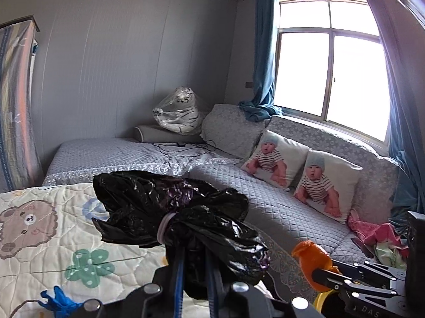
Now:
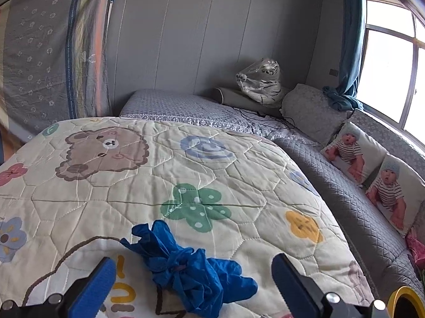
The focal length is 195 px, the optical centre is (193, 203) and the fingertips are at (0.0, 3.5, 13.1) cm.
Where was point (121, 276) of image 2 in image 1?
out of view
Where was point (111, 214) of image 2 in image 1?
[33, 283]
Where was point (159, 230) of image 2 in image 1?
[56, 293]
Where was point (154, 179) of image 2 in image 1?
[59, 249]
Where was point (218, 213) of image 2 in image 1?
[104, 270]
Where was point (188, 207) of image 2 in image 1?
[83, 269]
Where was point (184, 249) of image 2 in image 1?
[68, 304]
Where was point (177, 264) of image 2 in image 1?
[67, 314]
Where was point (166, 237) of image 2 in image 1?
[60, 297]
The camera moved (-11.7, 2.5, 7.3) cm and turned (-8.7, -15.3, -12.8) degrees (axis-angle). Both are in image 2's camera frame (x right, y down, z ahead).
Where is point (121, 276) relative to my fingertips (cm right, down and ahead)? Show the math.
Same point in image 1: out of view, so can't triangulate
Depth ≈ 17.0 cm
Right of the camera ≈ -7.0 cm
Down from the camera ≈ 7.1 cm
From the fingertips = (right, down, depth) - fingertips = (-7.0, 7.1, 17.0) - (0.0, 3.5, 13.1) = (-7.0, 3.6, 3.9) cm
Between the fingers? no
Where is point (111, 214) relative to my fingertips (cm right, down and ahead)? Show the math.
Same point in image 1: (33, 283)
Lens distortion: too large to triangulate
Depth ≈ 23.1 cm
Right of the camera ≈ -10.4 cm
Down from the camera ≈ 1.3 cm
From the fingertips = (right, down, depth) - fingertips = (-10.4, 1.3, 23.1) - (0.0, 3.5, 13.1) = (-10.4, -2.2, 10.0) cm
Between the fingers? no
